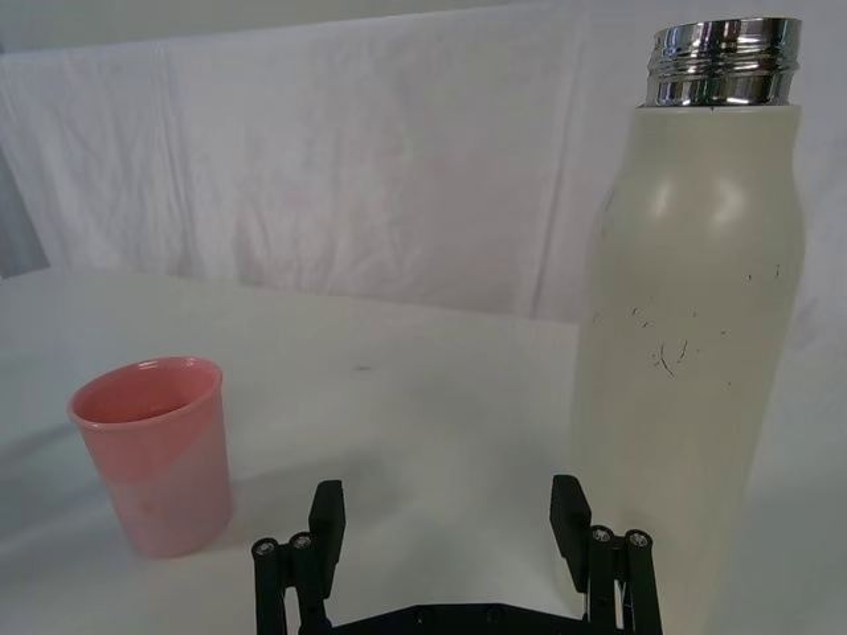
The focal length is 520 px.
Question: Longest visible extent of the cup?
Answer: It's about 100 mm long.

Question: how far is the cup seen at (134, 433) from the bottle seen at (695, 263) in real life
Answer: 227 mm or so.

Question: Which is at less depth: the cup or the bottle?
Answer: The bottle is nearer.

